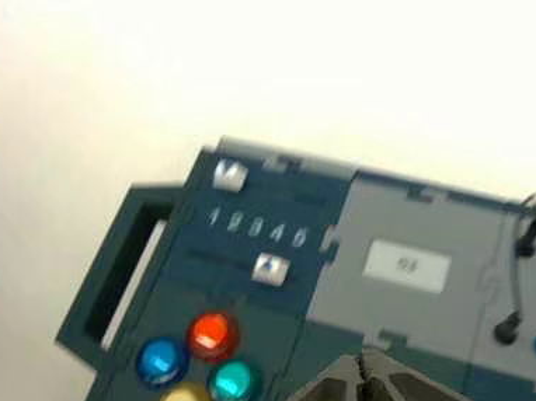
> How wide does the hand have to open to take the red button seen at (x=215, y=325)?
2.9 centimeters
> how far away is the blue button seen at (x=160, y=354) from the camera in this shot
34.9 centimeters
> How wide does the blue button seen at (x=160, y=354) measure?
2.9 centimeters
